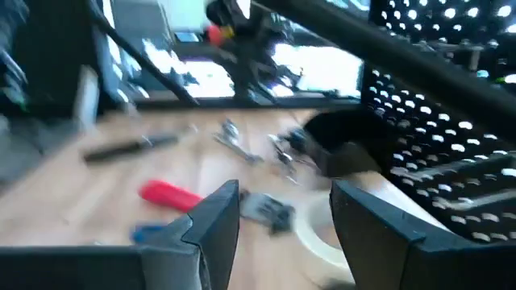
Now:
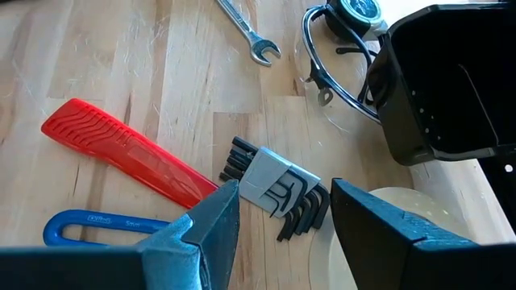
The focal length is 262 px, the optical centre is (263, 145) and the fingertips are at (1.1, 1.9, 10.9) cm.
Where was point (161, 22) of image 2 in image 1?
[199, 158]
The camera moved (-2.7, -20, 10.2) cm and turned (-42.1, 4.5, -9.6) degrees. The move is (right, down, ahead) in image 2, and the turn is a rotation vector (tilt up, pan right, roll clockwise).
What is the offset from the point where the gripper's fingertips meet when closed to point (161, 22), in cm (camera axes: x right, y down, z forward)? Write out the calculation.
In image 1: (199, 158)
Lens distortion: small
With the camera's turn undone = (199, 158) rotated by (42.1, -4.5, 9.6) degrees = (170, -91)
Shift in y = -91 - 22 = -113 px
Pixels from centre = -91 - 145 = -236 px
Depth = (focal length * move down - pixels from centre * move ahead) / shift = (262 * (-20) - (-236) * 10.2) / (-113) = (-5240 - (-2407.2)) / (-113) = -2832.8 / (-113) = 25.1 cm
Right of the camera ~ -9.8 cm
Down from the camera ~ -11.9 cm
Offset = (right, down, depth) - fingertips = (-9.8, -11.9, 25.1) - (1.1, 1.9, 10.9) = (-10.9, -13.8, 14.2) cm
Between the fingers? no
